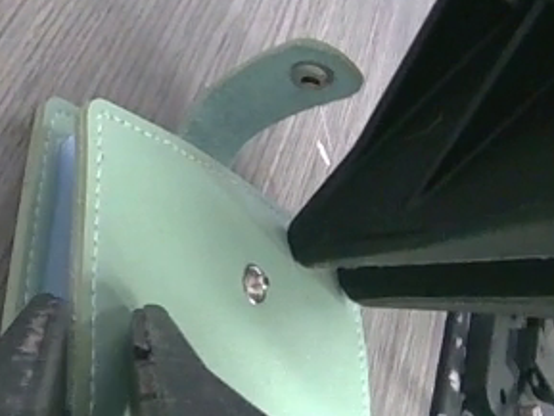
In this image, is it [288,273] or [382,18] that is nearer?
[288,273]

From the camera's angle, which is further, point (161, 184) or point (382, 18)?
point (382, 18)

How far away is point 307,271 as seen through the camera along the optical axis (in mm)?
204

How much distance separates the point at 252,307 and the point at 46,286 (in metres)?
0.048

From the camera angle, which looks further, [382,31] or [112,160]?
[382,31]

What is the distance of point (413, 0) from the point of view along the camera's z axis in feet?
1.182

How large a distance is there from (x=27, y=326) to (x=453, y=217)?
0.088 m

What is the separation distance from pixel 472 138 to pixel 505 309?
4.2cm

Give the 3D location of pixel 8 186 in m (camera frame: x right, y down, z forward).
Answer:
(-0.054, -0.004, 0.160)

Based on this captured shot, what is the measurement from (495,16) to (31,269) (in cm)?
10.7

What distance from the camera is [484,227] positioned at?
0.162 meters

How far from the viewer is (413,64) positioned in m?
0.186

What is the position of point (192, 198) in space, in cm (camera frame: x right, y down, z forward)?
(-1.8, -0.2, 16.9)

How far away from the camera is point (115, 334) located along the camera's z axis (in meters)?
0.144

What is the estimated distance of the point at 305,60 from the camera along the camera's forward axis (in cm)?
19.1

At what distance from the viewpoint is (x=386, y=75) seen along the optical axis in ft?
1.066

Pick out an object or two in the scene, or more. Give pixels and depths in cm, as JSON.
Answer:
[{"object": "card holder", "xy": [196, 252], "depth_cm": 16.8}]

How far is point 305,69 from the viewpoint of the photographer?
0.192 metres
